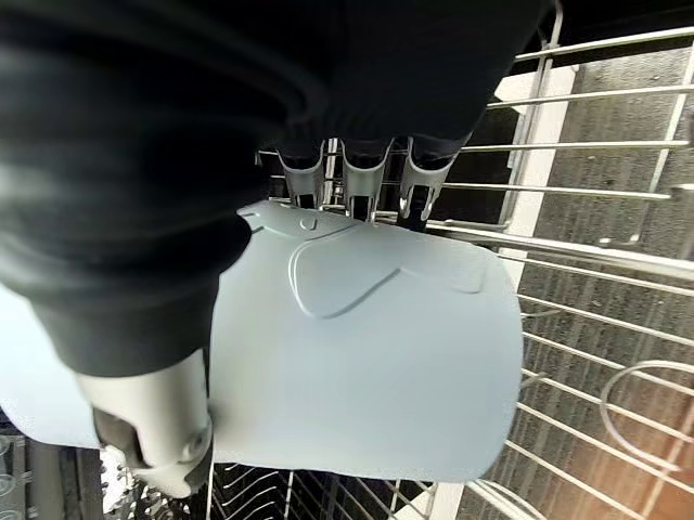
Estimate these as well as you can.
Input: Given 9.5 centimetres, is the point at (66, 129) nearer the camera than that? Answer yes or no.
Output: Yes.
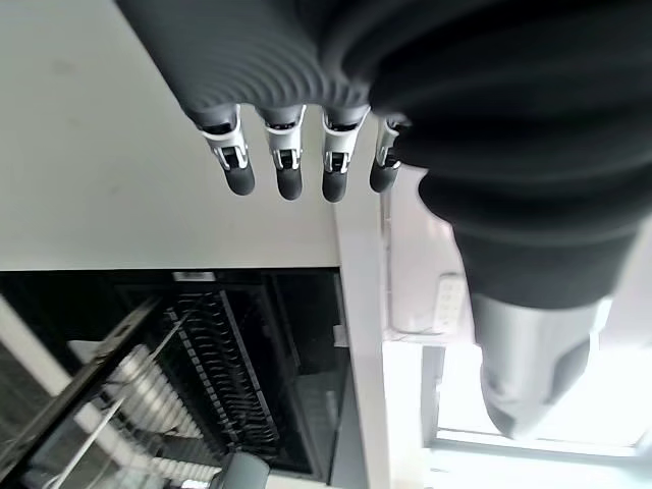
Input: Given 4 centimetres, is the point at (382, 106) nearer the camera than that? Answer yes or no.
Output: No.
